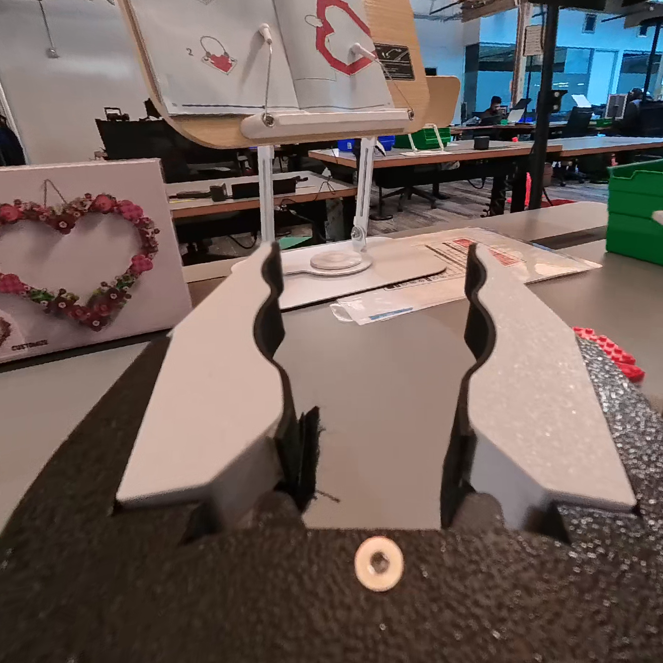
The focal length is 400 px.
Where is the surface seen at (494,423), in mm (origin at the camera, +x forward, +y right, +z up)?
(71, 30, -16)

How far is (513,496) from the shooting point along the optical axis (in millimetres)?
67

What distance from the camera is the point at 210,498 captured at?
0.221 feet

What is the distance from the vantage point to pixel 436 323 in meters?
0.343

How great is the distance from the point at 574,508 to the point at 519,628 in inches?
0.84

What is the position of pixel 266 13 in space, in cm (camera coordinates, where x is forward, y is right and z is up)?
(33.1, -5.6, 28.3)

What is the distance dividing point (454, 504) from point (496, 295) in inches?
4.99

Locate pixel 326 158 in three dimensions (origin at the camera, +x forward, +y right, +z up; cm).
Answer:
(194.6, -1.3, 88.3)

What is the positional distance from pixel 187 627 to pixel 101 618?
0.033 ft

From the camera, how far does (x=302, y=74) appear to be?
0.355 meters

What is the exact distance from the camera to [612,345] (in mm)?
269

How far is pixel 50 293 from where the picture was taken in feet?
1.074

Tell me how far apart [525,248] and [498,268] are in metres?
0.444

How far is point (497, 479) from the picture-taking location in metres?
0.069

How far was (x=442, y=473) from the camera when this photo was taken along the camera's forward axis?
0.685ft

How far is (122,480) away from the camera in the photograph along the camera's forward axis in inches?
2.74

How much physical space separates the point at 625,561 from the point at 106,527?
0.235ft
